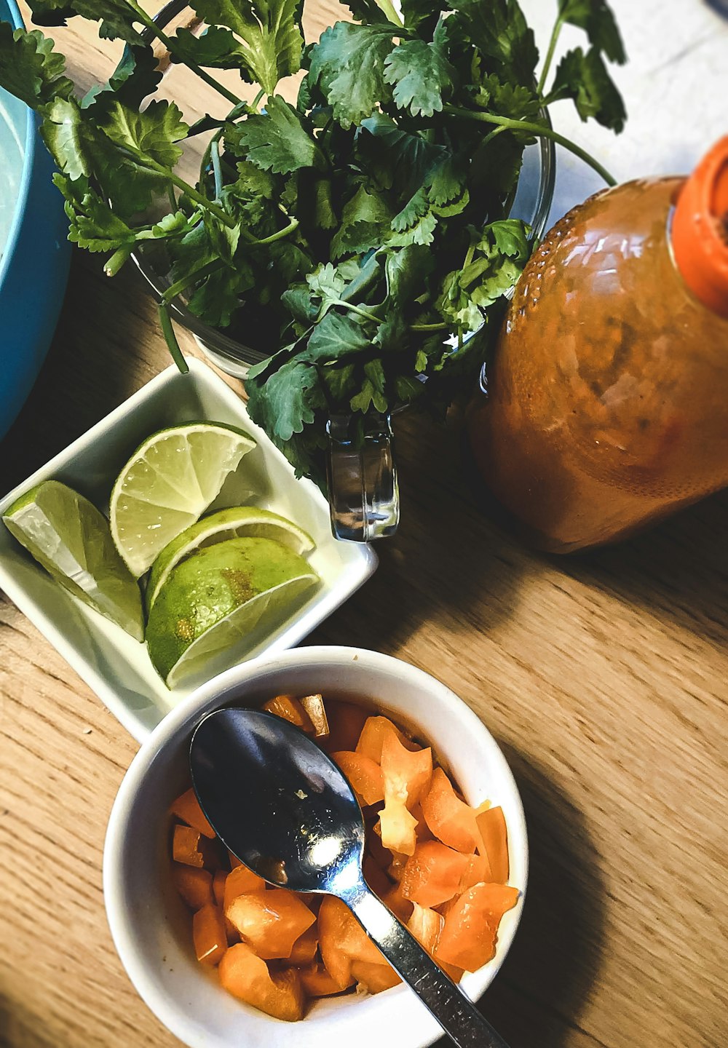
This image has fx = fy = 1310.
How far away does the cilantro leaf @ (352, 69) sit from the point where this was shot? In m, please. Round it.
0.30 m.
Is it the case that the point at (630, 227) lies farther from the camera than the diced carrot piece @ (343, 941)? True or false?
False.
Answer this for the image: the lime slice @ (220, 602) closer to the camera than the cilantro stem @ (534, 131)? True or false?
False.
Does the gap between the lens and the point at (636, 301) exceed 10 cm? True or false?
True.
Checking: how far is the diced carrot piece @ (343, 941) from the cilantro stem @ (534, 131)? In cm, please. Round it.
21 cm.
